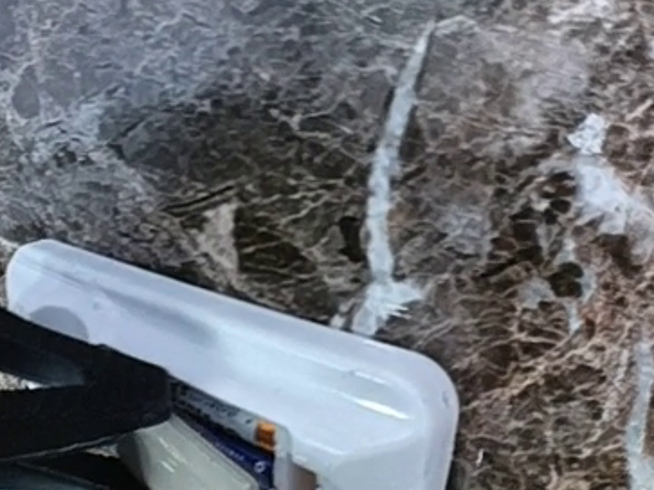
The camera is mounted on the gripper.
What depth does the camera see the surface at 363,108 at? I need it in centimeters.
10.6 cm
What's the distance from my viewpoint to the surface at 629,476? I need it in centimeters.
9.2 cm
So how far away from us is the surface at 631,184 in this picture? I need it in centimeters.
8.4 cm
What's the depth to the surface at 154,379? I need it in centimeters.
11.1 cm
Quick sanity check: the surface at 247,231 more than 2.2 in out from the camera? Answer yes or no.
yes
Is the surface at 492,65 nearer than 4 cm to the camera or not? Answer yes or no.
no
